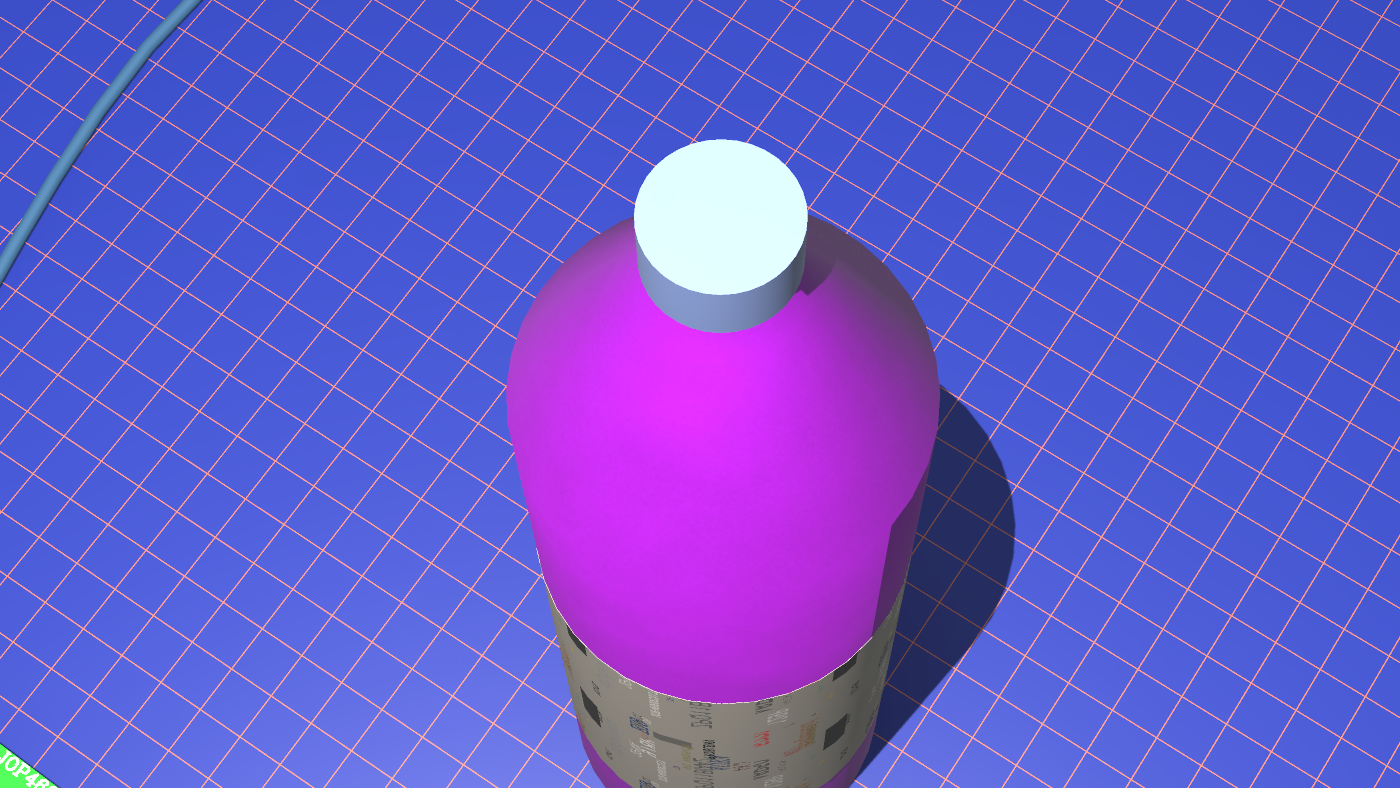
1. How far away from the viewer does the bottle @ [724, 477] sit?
17.7 inches.
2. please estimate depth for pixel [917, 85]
30.7 inches.
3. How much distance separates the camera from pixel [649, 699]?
21.7 inches.
